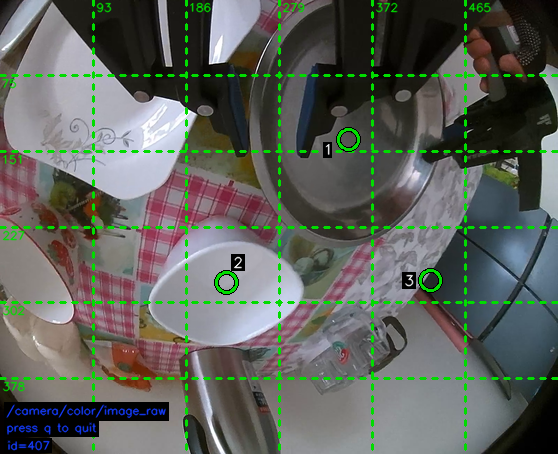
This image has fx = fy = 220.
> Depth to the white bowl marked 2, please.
approximately 8.1 inches
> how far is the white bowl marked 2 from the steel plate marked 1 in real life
approximately 7.2 inches
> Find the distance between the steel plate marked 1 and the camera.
approximately 7.2 inches
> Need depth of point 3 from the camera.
approximately 40.5 inches
